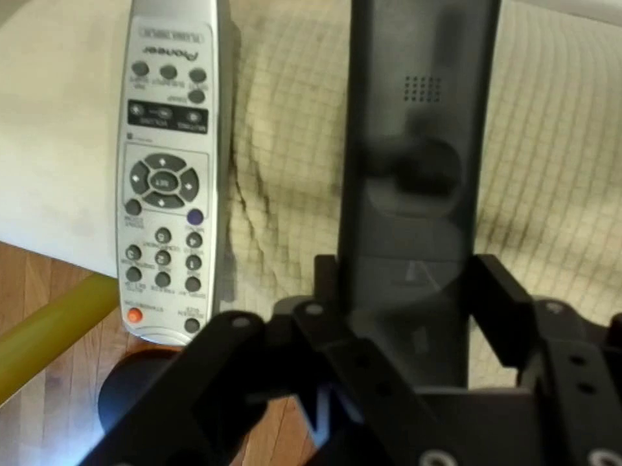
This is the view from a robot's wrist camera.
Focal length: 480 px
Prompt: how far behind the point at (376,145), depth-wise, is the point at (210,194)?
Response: 4 cm

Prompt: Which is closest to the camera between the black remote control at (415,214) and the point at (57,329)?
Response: the black remote control at (415,214)

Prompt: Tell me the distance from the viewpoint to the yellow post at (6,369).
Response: 54 cm

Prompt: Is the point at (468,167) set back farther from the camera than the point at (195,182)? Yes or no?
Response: no

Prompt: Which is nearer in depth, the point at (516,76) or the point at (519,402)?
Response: the point at (519,402)

